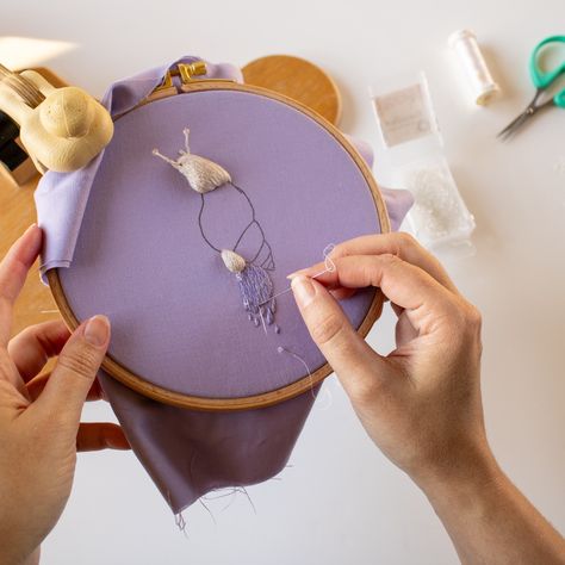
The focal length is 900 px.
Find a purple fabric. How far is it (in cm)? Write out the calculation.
Pixel: (172, 272)
Edge pixels: (190, 57), (193, 501)
Span in the image = sqrt((193 - 190)^2 + (501 - 57)^2) = 444 px
Physical span: about 25.6 cm
Depth = focal length * physical span / span in the image = 900 * 25.6 / 444 = 51.9 cm
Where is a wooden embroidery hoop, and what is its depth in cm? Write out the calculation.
Pixel: (254, 398)
Edge pixels: (202, 408), (264, 88)
Span in the image = sqrt((264 - 202)^2 + (408 - 88)^2) = 326 px
Physical span: about 18.4 cm
Depth = focal length * physical span / span in the image = 900 * 18.4 / 326 = 50.8 cm
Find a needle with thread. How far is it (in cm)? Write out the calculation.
Pixel: (316, 275)
Edge pixels: (259, 305), (334, 247)
Span in the image = sqrt((334 - 259)^2 + (305 - 247)^2) = 95 px
Physical span: about 5.3 cm
Depth = focal length * physical span / span in the image = 900 * 5.3 / 95 = 50.2 cm
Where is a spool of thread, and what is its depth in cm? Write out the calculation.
Pixel: (473, 66)
Edge pixels: (458, 31), (488, 101)
Span in the image = sqrt((488 - 458)^2 + (101 - 31)^2) = 76 px
Physical span: about 6.1 cm
Depth = focal length * physical span / span in the image = 900 * 6.1 / 76 = 72.2 cm
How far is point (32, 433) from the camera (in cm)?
47.1
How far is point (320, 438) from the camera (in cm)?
67.7
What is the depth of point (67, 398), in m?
0.48
